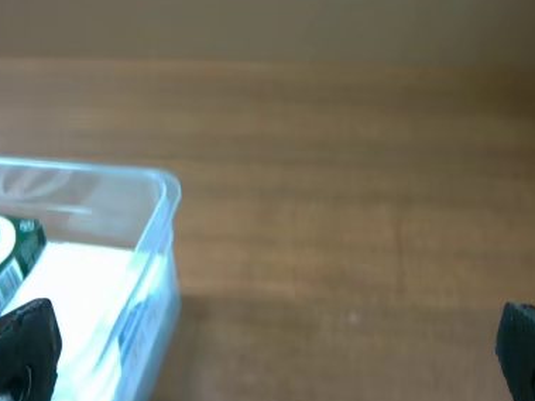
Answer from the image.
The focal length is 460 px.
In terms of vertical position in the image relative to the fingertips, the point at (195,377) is further down.
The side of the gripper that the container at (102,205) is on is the left.
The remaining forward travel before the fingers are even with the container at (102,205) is 16.3 centimeters.
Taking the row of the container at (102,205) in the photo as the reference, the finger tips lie below it.
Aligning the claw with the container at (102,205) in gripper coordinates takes 11.4 centimeters left and 7.0 centimeters down.
